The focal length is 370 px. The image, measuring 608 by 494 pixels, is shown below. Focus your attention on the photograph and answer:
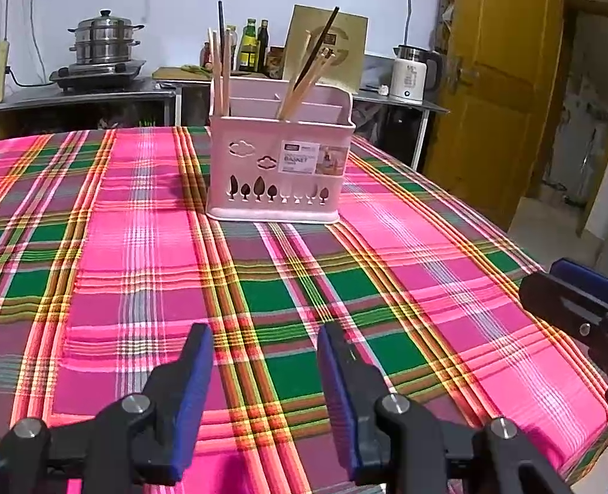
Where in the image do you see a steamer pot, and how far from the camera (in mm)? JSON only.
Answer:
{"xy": [105, 41], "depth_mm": 1061}

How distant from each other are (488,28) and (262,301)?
1750 millimetres

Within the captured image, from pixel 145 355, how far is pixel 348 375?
0.549 ft

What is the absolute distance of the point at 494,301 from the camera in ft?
1.058

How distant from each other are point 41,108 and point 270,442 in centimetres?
149.2

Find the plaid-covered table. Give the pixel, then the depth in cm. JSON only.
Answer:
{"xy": [125, 282], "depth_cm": 26.7}

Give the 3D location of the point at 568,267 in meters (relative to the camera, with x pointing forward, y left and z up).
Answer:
(0.161, -0.143, -0.012)

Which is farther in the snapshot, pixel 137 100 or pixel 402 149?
pixel 402 149

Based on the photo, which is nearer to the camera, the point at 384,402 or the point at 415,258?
the point at 384,402

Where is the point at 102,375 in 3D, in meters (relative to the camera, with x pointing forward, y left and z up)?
(0.191, 0.120, -0.080)

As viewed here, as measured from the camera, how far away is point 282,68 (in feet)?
4.211

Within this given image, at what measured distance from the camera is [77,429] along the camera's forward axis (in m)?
0.065

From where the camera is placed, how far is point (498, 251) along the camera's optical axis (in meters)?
0.406

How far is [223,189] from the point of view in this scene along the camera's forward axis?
364 mm

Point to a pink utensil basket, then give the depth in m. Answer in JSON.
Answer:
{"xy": [279, 170], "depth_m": 0.364}

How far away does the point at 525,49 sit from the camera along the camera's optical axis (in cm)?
145.7

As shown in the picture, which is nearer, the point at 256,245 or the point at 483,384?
the point at 483,384

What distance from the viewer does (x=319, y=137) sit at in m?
0.351

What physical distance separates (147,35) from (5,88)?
26.74 inches

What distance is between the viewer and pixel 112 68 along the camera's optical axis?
1051 mm
